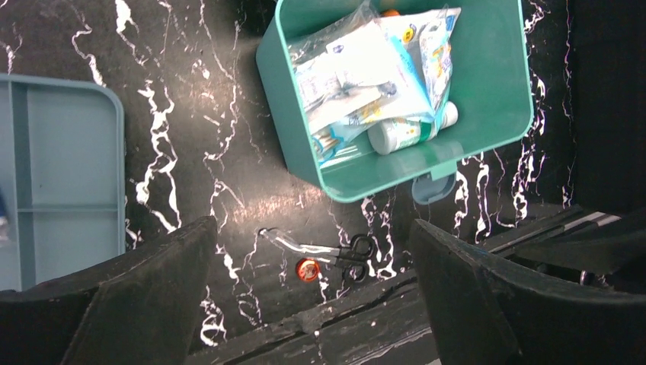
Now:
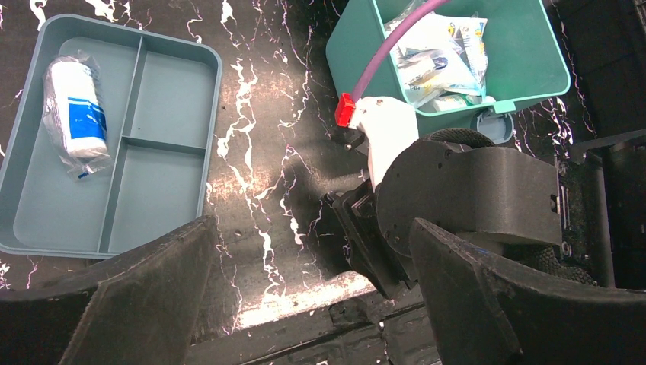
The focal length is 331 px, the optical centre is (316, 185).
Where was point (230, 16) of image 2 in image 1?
[128, 20]
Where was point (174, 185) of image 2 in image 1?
[95, 241]
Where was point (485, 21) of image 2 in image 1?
[458, 12]
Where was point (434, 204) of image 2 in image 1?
moved
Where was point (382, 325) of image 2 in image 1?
[317, 333]
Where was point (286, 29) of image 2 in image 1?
[205, 30]
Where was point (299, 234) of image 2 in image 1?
[233, 269]
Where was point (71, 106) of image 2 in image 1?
out of view
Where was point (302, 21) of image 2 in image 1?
[225, 16]
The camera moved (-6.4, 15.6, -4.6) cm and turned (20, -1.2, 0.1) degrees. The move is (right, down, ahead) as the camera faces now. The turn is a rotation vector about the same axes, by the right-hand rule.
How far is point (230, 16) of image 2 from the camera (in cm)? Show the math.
Same point in image 1: (128, 20)
Lens distortion: small
With the camera's turn undone = (128, 20) rotated by (-20, 1.2, -0.1) degrees = (155, 149)
Shift in y = 149 - 16 = 133 px
Pixels from centre = 149 - 185 = -36 px
Depth = (focal length * move down - pixels from centre * move ahead) / shift = (331 * 15.6 - (-36) * (-4.6)) / 133 = (5163.6 - 165.6) / 133 = 4998 / 133 = 37.6 cm
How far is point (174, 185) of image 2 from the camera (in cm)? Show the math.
Same point in image 1: (95, 241)
Lens distortion: small
With the camera's turn undone = (95, 241) rotated by (-20, 1.2, -0.1) degrees = (77, 372)
Shift in y = 372 - 185 = 187 px
Pixels from centre = 372 - 185 = 187 px
Depth = (focal length * move down - pixels from centre * move ahead) / shift = (331 * 15.6 - 187 * (-4.6)) / 187 = (5163.6 - (-860.2)) / 187 = 6023.8 / 187 = 32.2 cm
